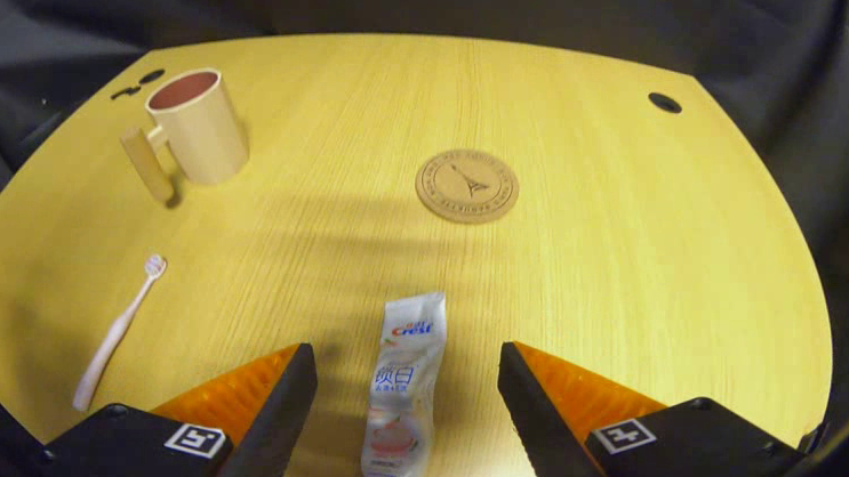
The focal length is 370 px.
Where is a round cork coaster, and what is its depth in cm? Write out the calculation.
Location: (467, 185)
Edge pixels: (416, 181), (518, 191)
Size in the image = √((518 − 416)² + (191 − 181)²) = 102 px
Physical size ≈ 9.7 cm
Depth = focal length × physical size ÷ size in the image = 370 × 9.7 ÷ 102 = 35.2 cm
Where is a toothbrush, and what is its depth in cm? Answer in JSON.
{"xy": [117, 331], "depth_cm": 21.9}
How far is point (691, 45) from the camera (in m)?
0.436
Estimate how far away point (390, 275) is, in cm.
27.5
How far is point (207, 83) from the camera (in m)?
0.320
